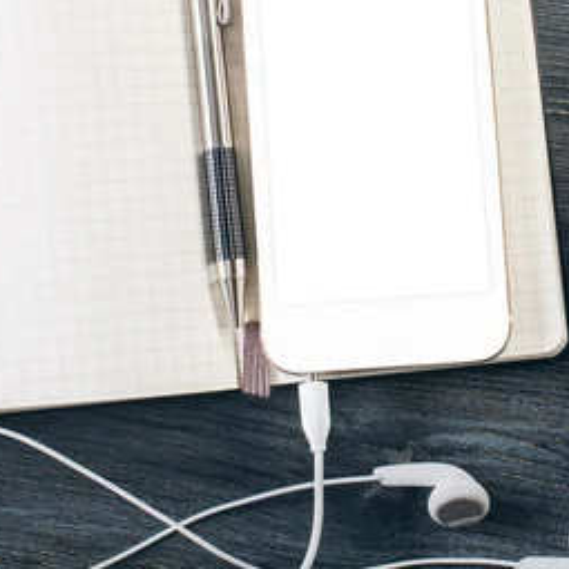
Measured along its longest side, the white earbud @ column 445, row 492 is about 1.3 inches.
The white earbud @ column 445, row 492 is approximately 0.6 inches in width.
